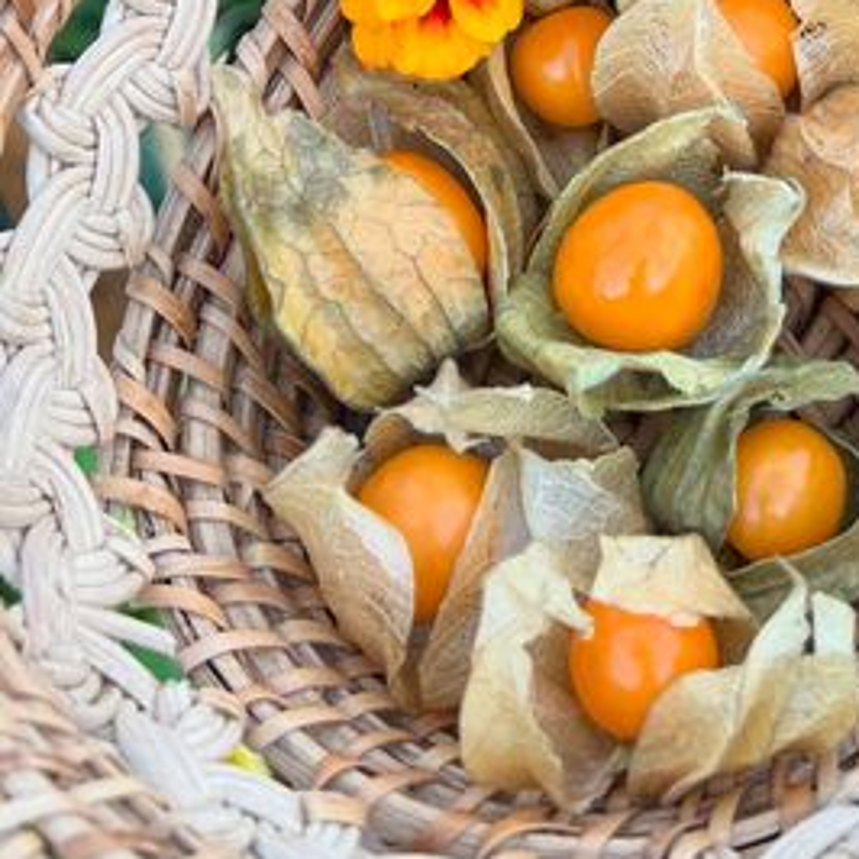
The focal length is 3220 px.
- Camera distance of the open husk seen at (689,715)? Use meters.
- It's roughly 0.340 m from the lens.
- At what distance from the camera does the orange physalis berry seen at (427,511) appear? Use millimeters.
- Estimated at 355 mm.
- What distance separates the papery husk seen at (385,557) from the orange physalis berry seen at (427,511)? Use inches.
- Best guess: 0.3 in.
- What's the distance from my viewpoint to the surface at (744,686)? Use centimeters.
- Its depth is about 33.9 cm.
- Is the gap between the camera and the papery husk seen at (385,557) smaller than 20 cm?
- no
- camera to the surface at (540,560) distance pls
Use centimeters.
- The surface at (540,560) sits about 34.5 cm away.
